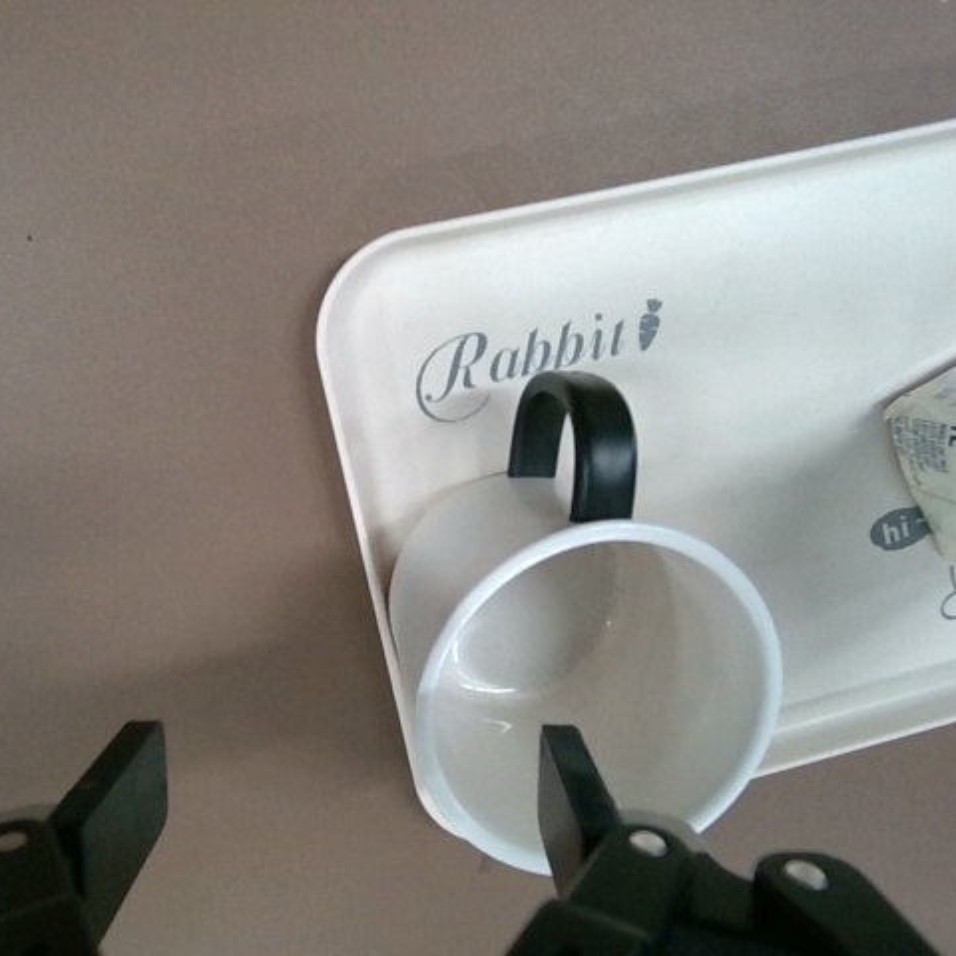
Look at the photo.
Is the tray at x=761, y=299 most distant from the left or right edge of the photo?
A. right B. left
B.
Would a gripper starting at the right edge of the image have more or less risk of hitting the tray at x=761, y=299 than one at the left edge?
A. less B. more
B.
